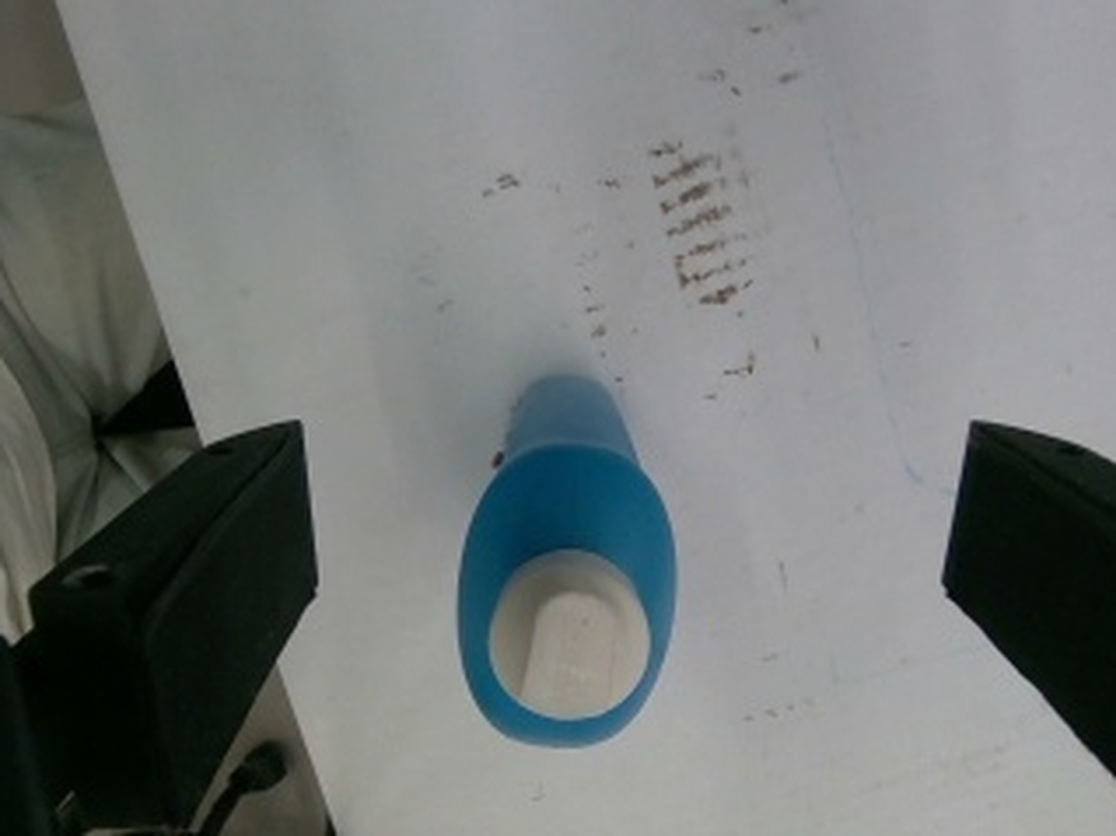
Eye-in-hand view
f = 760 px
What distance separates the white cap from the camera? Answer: 144 mm
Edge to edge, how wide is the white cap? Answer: 31 mm
